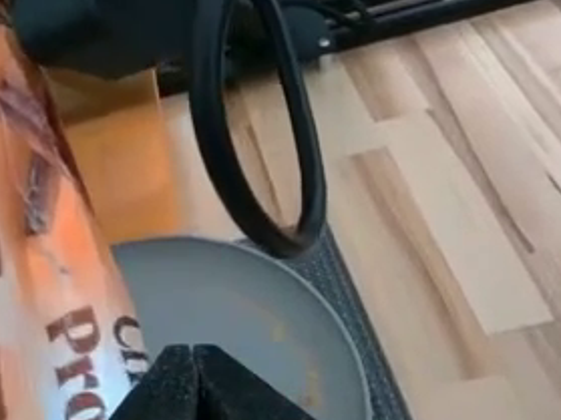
The nearer to the camera, of pixel (545, 53) and the grey plate at (272, 322), is the grey plate at (272, 322).
Comparing how far pixel (503, 183) and pixel (537, 372) are from the camera, the farther is pixel (503, 183).
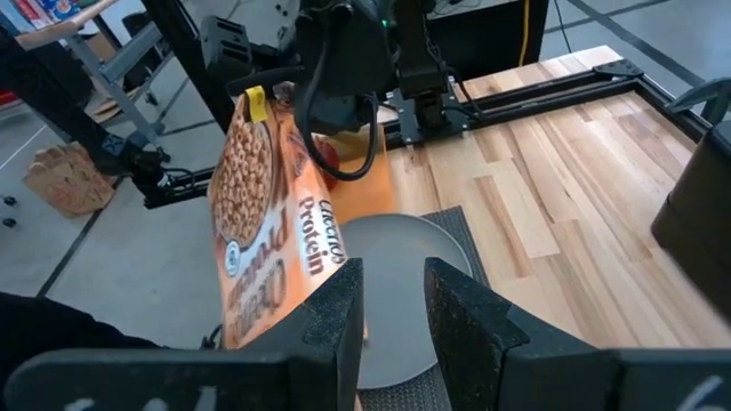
The nearer to the camera, of the grey plate at (393, 290) and pixel (484, 193), is the grey plate at (393, 290).
Comparing how far pixel (173, 121) and pixel (104, 283) are from the camera, the farther is pixel (173, 121).
